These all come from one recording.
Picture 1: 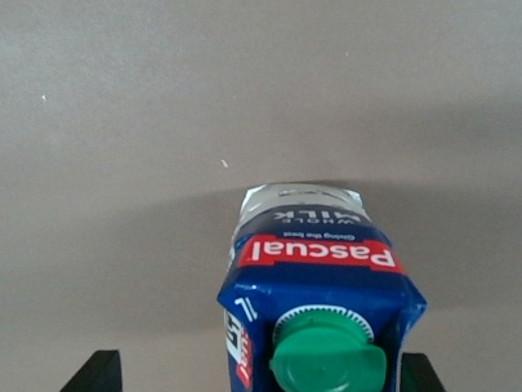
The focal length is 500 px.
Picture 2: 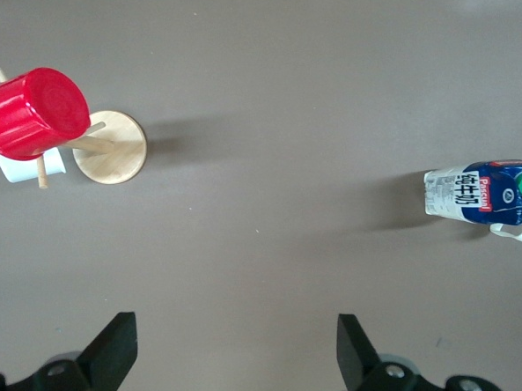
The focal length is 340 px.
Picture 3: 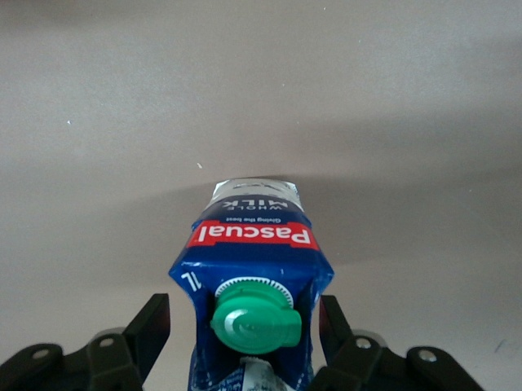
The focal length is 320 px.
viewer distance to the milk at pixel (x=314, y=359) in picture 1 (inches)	6.0
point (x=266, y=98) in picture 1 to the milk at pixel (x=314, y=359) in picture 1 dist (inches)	8.2
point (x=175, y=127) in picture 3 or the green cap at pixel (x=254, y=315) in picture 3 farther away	point (x=175, y=127) in picture 3
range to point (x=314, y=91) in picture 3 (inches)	11.2
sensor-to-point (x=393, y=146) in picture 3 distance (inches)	11.8
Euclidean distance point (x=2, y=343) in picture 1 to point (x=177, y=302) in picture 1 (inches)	5.2
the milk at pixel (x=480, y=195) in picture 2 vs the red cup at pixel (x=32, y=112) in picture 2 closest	red cup
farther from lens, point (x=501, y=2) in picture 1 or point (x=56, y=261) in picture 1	point (x=56, y=261) in picture 1
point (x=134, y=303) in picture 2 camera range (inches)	24.1
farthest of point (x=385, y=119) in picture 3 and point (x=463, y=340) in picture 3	point (x=463, y=340) in picture 3
